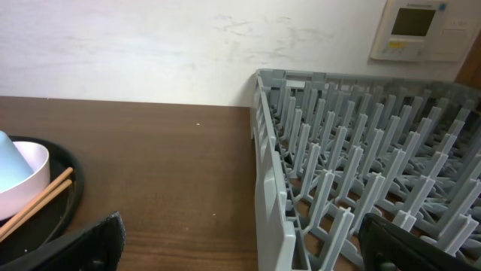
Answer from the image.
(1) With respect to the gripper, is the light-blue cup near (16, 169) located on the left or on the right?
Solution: left
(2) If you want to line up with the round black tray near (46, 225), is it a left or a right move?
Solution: left
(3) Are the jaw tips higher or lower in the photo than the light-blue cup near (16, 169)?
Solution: lower
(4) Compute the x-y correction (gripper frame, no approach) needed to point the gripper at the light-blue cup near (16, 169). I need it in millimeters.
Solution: left 270 millimeters / down 89 millimeters
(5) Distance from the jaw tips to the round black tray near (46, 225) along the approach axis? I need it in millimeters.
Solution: 139 millimeters
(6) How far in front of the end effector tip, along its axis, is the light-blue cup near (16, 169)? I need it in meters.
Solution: 0.174 meters
